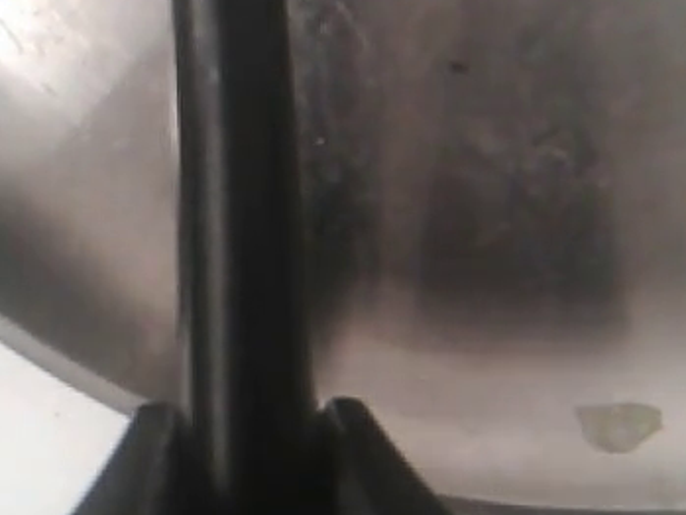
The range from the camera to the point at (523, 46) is 0.13 meters.
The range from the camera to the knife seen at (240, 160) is 0.11 meters.
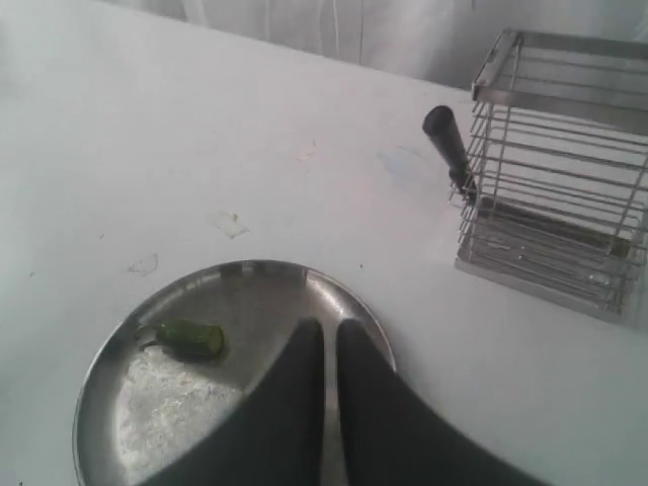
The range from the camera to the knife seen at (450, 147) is 0.38 meters.
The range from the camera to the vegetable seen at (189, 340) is 0.45 meters.
